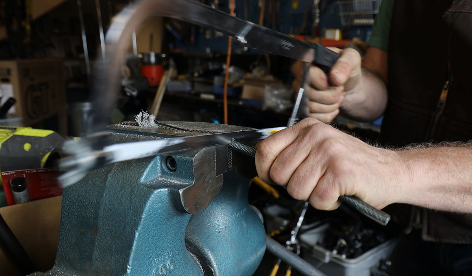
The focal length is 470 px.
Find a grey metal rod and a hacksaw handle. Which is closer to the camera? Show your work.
Grey metal rod: at (346, 198), depth: about 39.4 cm
Hacksaw handle: at (325, 58), depth: about 55.8 cm
Depths: 39.4 < 55.8
Answer: grey metal rod
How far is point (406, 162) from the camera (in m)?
0.425
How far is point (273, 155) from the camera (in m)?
0.414
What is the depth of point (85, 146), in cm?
33.2
